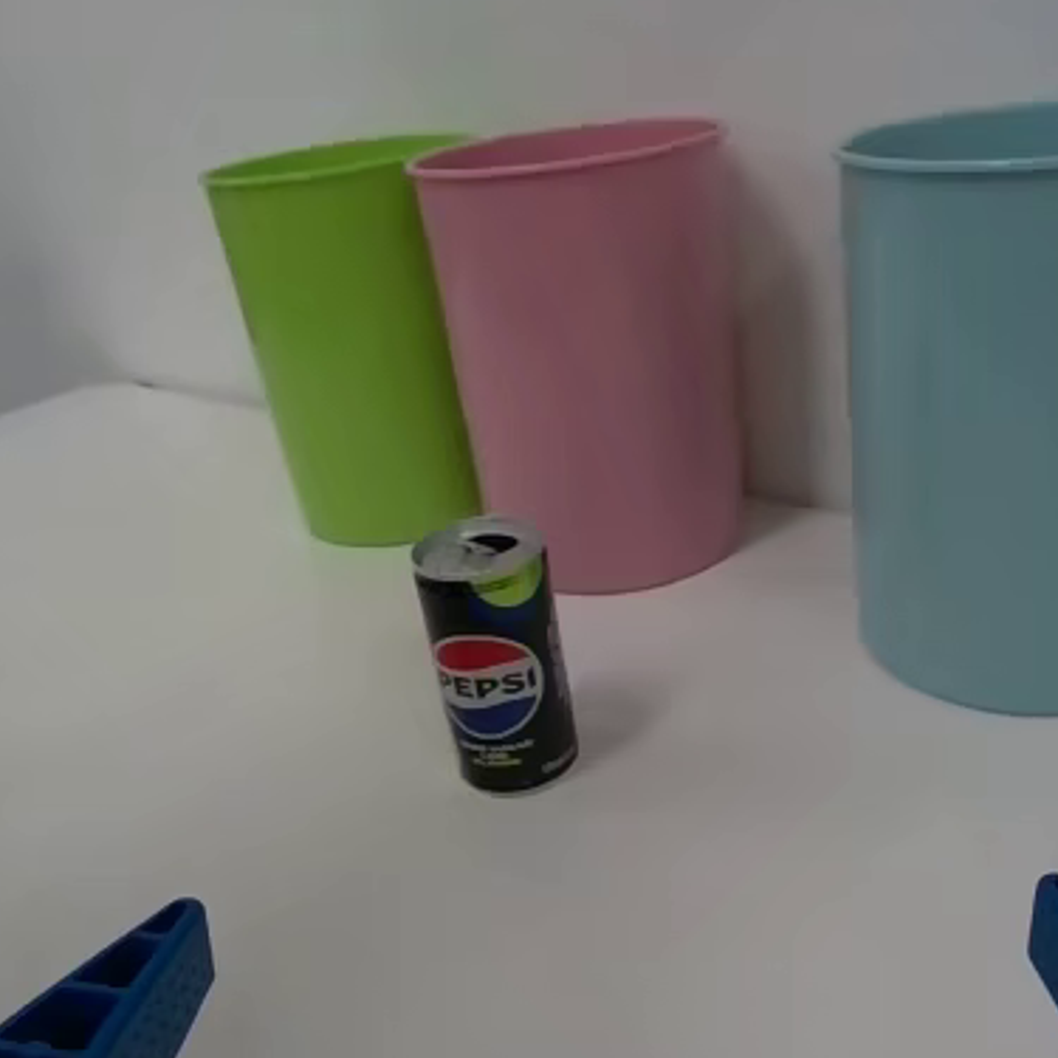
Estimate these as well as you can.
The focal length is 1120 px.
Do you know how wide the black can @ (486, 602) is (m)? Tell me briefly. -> The real-world width of the black can @ (486, 602) is close to 0.047m.
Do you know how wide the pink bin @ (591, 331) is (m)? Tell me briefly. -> The real-world width of the pink bin @ (591, 331) is close to 0.143m.
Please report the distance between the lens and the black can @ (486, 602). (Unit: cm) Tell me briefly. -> The camera sees the black can @ (486, 602) at a depth of 41.2cm.
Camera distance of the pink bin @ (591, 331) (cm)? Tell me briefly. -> In camera coordinates, the pink bin @ (591, 331) has a depth of 52.7cm.
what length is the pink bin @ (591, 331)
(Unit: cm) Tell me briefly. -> The longest measurement of the pink bin @ (591, 331) is around 25.8cm.
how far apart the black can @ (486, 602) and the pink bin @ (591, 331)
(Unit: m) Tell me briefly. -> A string stretched from the black can @ (486, 602) to the pink bin @ (591, 331) would measure 0.177m.
